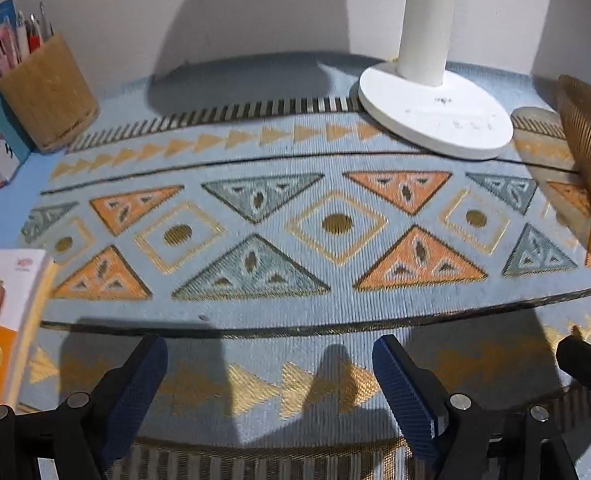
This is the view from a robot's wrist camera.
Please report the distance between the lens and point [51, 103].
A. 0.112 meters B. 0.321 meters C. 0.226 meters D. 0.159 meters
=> C
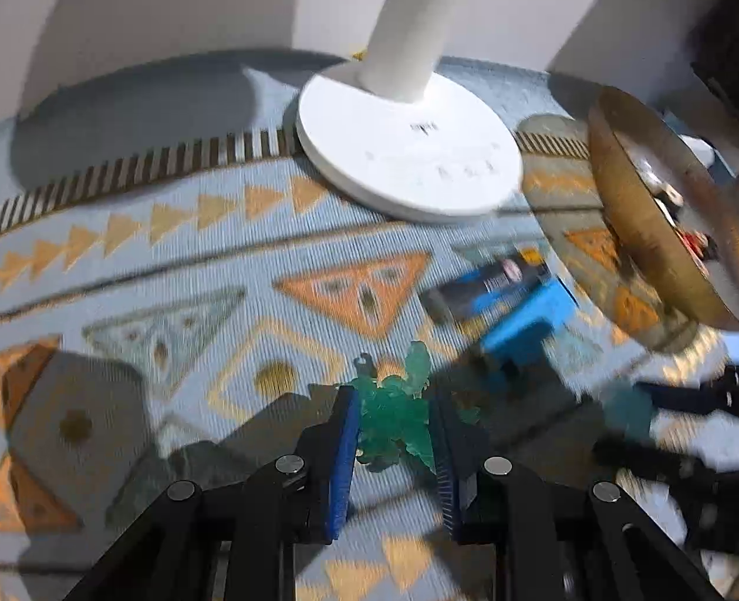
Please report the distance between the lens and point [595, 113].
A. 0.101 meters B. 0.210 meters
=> B
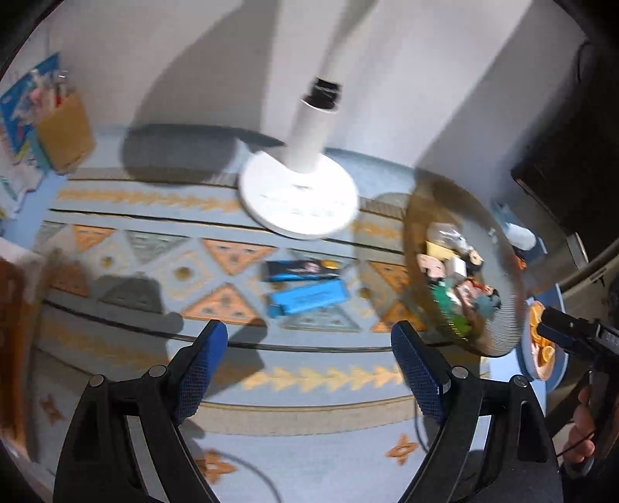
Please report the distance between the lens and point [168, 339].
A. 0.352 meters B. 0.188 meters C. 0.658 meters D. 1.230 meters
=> B
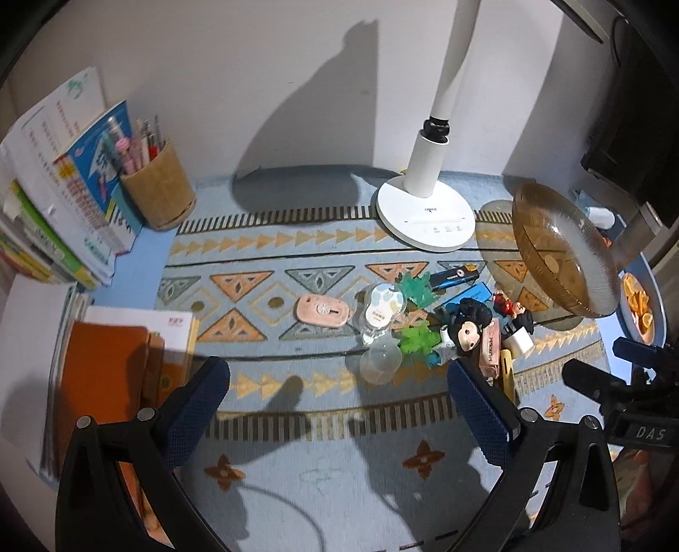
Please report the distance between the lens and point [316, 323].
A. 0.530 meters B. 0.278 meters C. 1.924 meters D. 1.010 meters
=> B
